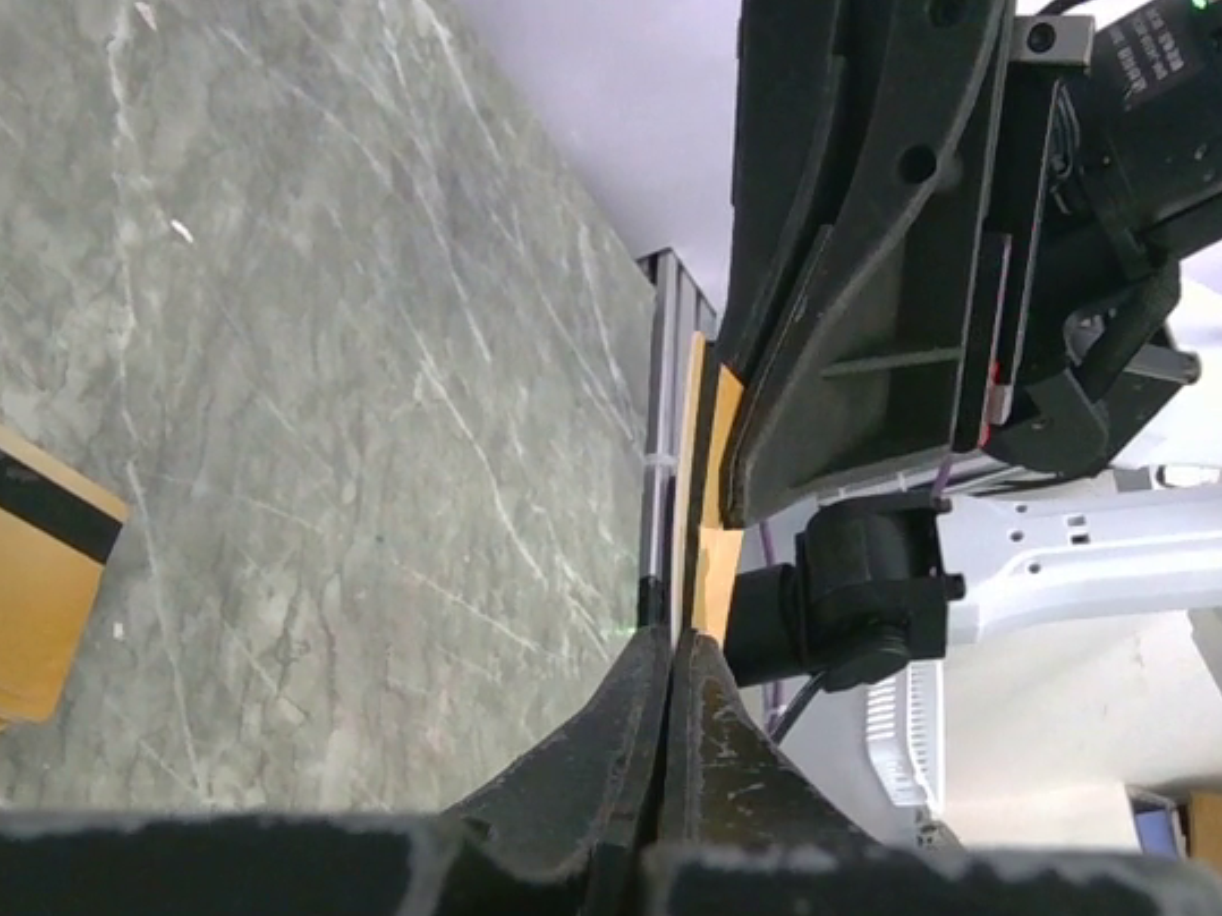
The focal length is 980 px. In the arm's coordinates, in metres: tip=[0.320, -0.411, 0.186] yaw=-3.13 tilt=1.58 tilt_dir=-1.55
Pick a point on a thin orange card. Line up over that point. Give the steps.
Thin orange card: at (710, 533)
Where the gripper would land: (5, 848)
Offset right in the picture ≈ 0.006 m
Offset up in the picture ≈ 0.027 m
Picture right, in the arm's axes = (cos(yaw), sin(yaw)) = (cos(-3.13), sin(-3.13)) = (-1.000, -0.012)
Picture up, in the arm's axes = (-sin(yaw), cos(yaw)) = (0.012, -1.000)
Move = offset right · picture right + offset up · picture up = 0.006 · (-1.000, -0.012) + 0.027 · (0.012, -1.000) = (-0.006, -0.027) m
Goal = tip + move = (0.320, -0.411) + (-0.006, -0.027) = (0.314, -0.438) m
Length of the move = √((-0.006)² + (-0.027)²) = 0.028 m
Lined up to begin with (within 0.02 m)? 0.028 ≥ 0.02, so no
